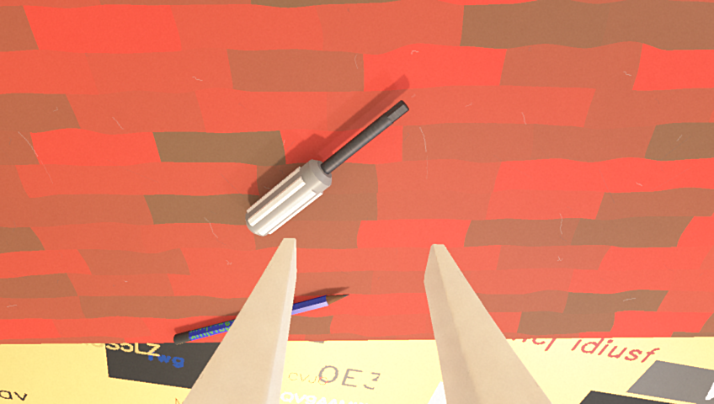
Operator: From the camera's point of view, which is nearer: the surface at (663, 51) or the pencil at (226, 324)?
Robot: surface at (663, 51)
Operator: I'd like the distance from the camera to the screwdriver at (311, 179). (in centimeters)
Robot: 21.4
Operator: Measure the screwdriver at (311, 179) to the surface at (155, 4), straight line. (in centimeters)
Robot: 10.5
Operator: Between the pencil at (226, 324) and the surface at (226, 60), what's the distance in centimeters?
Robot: 17.6
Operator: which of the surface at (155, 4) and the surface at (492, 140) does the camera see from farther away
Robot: surface at (492, 140)
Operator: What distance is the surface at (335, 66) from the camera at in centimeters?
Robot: 20.1
